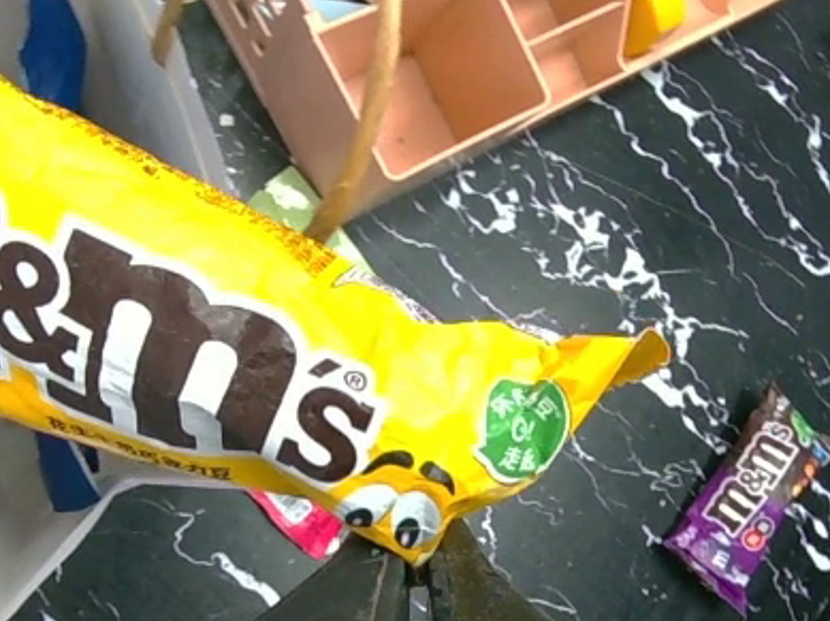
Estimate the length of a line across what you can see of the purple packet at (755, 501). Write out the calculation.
Physical size ≈ 10.7 cm
Opposite edges: (702, 578), (808, 426)
Size in the image = √((808 - 702)² + (578 - 426)²) = 185 px
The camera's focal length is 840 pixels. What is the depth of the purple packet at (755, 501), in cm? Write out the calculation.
Depth = focal length × physical size / size in the image = 840 × 10.7 / 185 = 48.6 cm
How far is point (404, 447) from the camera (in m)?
0.110
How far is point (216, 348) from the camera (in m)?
0.104
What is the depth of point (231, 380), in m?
0.105
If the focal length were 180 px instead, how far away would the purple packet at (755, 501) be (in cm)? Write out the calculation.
Depth = focal length × physical size / size in the image = 180 × 10.7 / 185 = 10.4 cm
